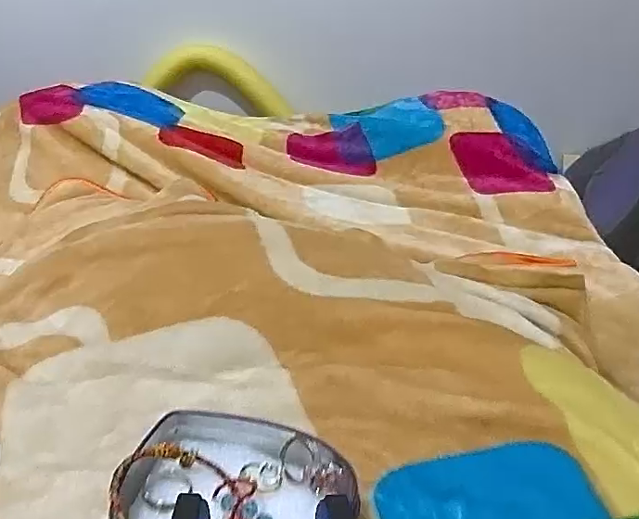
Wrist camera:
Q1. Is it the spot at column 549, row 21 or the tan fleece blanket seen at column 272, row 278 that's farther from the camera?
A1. When the spot at column 549, row 21 and the tan fleece blanket seen at column 272, row 278 are compared by camera distance, the farther is the spot at column 549, row 21.

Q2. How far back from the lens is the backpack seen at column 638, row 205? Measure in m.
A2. The backpack seen at column 638, row 205 sits 1.197 m from the camera.

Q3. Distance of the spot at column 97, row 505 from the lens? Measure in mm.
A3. The spot at column 97, row 505 sits 234 mm from the camera.

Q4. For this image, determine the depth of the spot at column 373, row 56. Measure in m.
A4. From the viewpoint of this photo, the spot at column 373, row 56 is 1.383 m away.

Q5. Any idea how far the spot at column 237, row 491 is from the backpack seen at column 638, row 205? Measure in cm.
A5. The real-world distance between the spot at column 237, row 491 and the backpack seen at column 638, row 205 is approximately 127.3 cm.

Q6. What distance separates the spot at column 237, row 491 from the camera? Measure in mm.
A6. The distance from the camera to the spot at column 237, row 491 is 223 mm.

